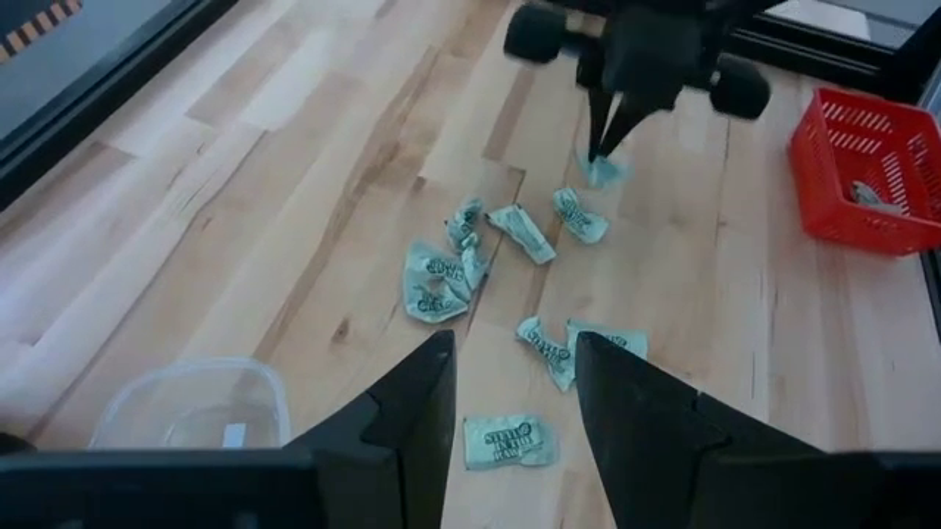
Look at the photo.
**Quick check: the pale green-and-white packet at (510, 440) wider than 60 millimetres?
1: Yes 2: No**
2

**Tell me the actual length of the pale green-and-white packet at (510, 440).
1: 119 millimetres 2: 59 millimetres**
2

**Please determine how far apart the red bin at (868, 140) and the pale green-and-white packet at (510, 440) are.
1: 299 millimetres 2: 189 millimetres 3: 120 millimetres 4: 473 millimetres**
4

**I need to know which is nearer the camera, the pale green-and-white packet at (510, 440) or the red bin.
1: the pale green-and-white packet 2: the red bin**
1

